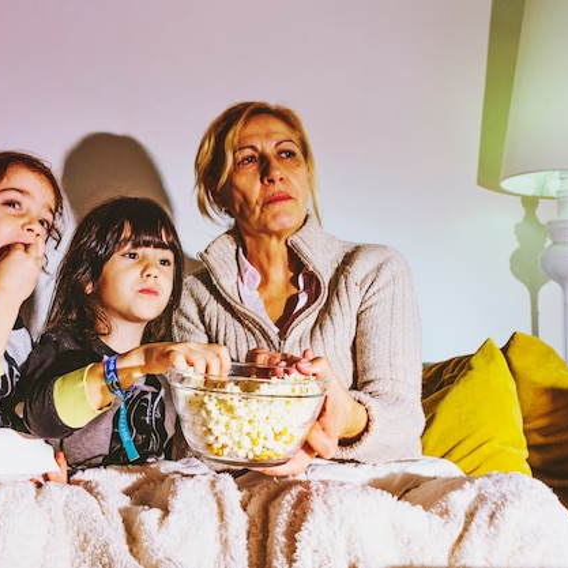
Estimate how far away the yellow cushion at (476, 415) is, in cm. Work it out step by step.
Edges: (487, 339), (486, 474)
Physical span ≈ 25.1 cm
Span in pixels = √((487 − 486)² + (474 − 339)²) = 135 px
Focal length ≈ 750 px
Depth = focal length × physical span ÷ span in pixels = 750 × 25.1 ÷ 135 = 139.4 cm
